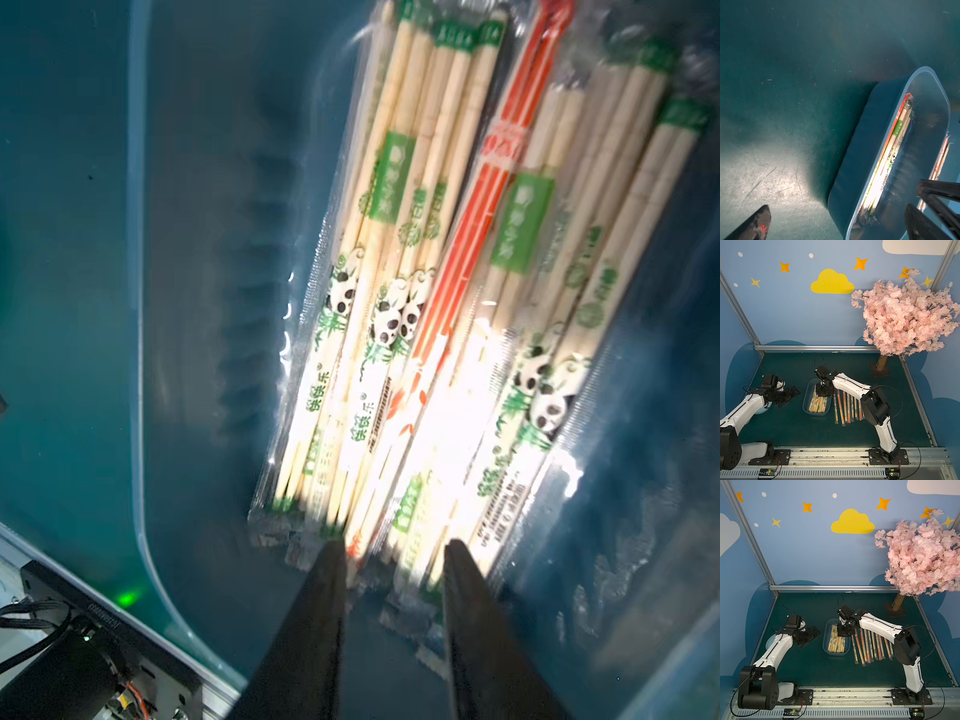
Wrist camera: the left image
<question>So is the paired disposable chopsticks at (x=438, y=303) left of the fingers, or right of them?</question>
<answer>right</answer>
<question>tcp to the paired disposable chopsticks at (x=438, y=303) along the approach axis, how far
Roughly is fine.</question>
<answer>~0.06 metres</answer>
